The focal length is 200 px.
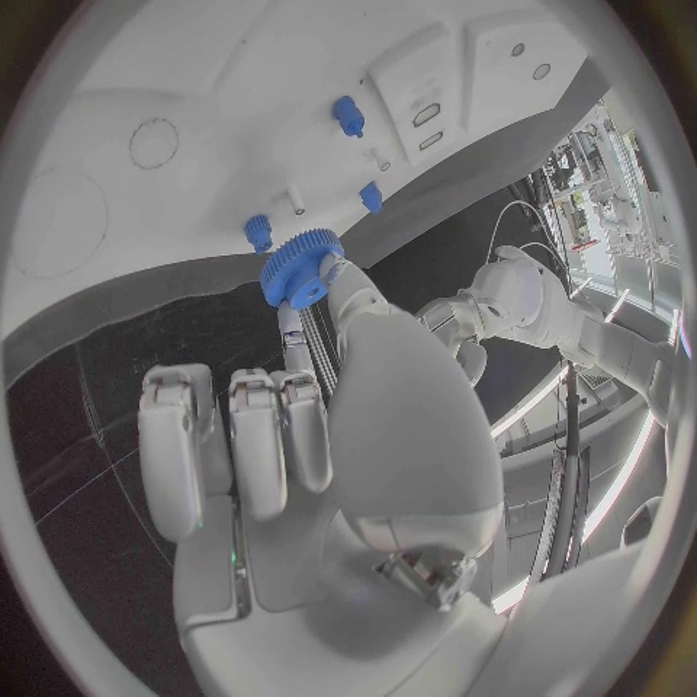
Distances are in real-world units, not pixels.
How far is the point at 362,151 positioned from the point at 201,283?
18.9 centimetres

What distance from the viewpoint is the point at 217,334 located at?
56.1 centimetres

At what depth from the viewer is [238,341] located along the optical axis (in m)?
0.614

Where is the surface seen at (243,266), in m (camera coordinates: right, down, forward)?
(-0.113, -0.075, 0.201)

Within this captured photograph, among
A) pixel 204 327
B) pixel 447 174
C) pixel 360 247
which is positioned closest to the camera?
pixel 447 174

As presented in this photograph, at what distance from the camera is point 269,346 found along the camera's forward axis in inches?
27.38

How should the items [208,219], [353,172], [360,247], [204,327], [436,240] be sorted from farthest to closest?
[436,240] → [204,327] → [360,247] → [353,172] → [208,219]

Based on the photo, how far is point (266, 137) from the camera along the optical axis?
82mm

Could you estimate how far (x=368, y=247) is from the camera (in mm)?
426

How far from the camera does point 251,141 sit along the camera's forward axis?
7.9 centimetres

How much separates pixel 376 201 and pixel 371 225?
0.118m

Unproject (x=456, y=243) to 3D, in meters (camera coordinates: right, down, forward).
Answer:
(0.541, -0.398, 0.782)

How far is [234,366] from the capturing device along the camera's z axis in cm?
59.1

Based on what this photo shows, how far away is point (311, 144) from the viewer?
0.105 meters

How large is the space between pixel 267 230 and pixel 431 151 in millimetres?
177

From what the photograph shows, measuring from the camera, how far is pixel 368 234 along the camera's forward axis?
0.342 metres

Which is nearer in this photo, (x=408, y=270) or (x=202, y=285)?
(x=202, y=285)

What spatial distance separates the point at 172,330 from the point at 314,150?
598 mm

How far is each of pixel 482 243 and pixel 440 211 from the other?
562 millimetres

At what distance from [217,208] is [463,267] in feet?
3.253

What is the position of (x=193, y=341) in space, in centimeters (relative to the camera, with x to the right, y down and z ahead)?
(-45.7, -1.6, 50.3)

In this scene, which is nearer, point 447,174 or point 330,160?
point 330,160

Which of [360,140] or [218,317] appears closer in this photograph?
[360,140]
